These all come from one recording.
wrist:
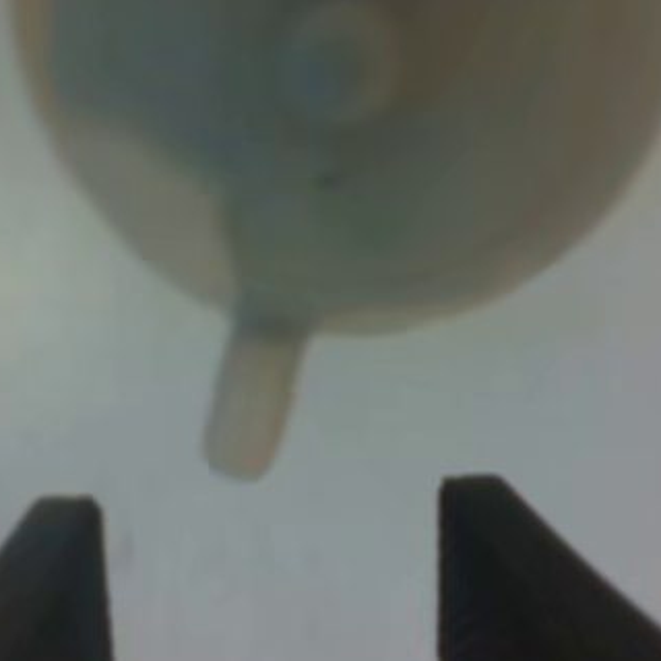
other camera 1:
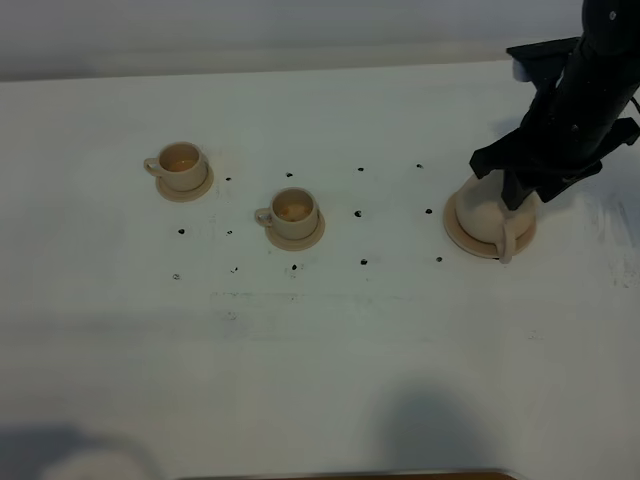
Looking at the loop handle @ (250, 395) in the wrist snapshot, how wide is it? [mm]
14mm
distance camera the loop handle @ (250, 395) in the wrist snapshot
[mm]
235mm
